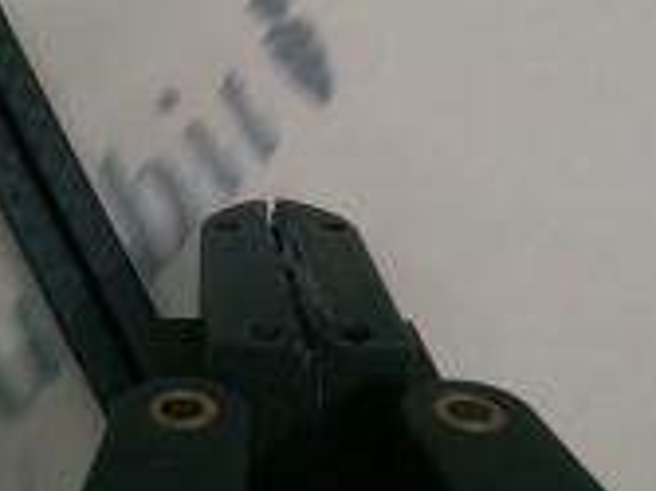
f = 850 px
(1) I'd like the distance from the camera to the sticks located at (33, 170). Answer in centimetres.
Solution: 11.0 cm from the camera.
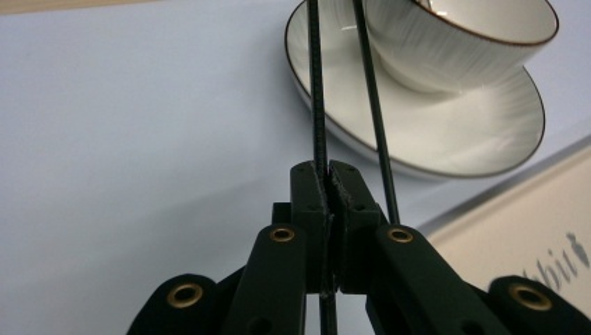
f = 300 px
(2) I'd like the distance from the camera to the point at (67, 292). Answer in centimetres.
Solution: 12.6 cm from the camera.
